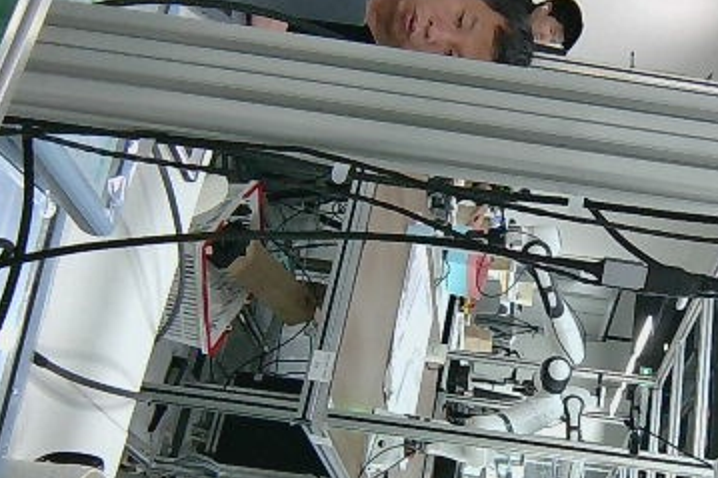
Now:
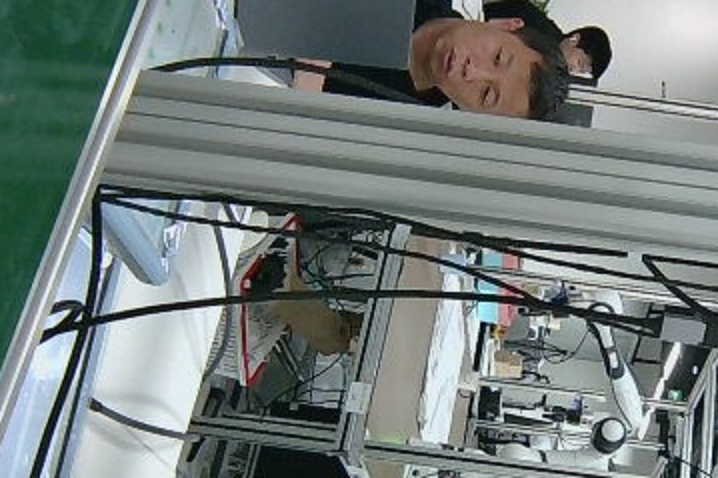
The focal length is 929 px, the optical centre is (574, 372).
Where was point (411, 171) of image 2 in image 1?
[347, 109]
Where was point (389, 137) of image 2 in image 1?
[325, 75]
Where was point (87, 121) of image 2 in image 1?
out of view
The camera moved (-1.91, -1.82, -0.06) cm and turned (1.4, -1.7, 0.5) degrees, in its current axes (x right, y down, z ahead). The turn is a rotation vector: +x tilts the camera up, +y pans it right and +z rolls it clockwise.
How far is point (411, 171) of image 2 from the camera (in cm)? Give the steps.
In image 1: (347, 109)
Lens distortion: small
With the camera's turn undone = (347, 109) rotated by (-1.4, 1.7, -0.5) degrees = (375, 137)
Parallax in x = 375 - 411 = -36 px
Pixels from centre = 375 - 574 = -199 px
Depth = (focal length * move right - pixels from centre * move ahead) / parallax = (929 * (-1.91) - (-199) * (-0.06)) / (-36) = (-1774.39 - 11.94) / (-36) = -1786.33 / (-36) = 49.6 cm
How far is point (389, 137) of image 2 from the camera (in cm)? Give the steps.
In image 1: (325, 75)
Lens distortion: small
With the camera's turn undone = (325, 75) rotated by (-1.4, 1.7, -0.5) degrees = (354, 104)
Parallax in x = 354 - 389 = -35 px
Pixels from centre = 354 - 574 = -220 px
Depth = (focal length * move right - pixels from centre * move ahead) / parallax = (929 * (-1.91) - (-220) * (-0.06)) / (-35) = (-1774.39 - 13.2) / (-35) = -1787.59 / (-35) = 51.1 cm
